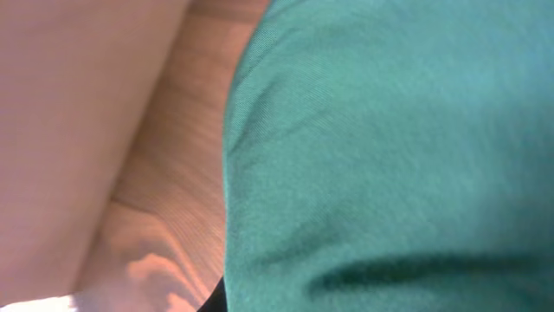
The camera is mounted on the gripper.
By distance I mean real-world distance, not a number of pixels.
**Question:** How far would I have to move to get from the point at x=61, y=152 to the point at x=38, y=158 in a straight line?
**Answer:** approximately 0.024 m

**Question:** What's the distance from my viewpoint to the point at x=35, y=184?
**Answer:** approximately 0.369 m

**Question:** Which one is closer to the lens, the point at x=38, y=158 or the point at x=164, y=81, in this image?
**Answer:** the point at x=38, y=158

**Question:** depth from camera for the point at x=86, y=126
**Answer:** approximately 0.382 m

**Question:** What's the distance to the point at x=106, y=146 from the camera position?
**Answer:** approximately 0.414 m

